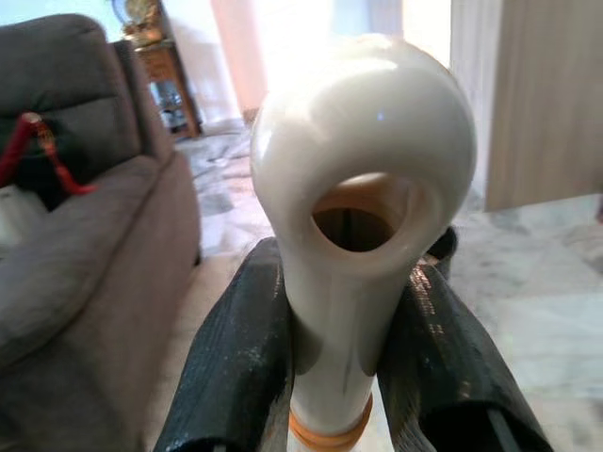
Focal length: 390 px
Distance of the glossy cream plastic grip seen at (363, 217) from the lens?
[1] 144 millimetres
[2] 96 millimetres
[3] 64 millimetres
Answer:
[3]
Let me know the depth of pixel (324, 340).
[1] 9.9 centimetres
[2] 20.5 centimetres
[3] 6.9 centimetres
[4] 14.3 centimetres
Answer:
[3]
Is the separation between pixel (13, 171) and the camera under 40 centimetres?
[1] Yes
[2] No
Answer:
[2]
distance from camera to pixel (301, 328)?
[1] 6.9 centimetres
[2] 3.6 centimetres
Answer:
[1]
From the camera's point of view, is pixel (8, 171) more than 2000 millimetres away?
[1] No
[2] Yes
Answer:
[1]
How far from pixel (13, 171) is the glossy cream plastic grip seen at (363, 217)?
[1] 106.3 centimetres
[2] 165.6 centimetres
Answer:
[1]
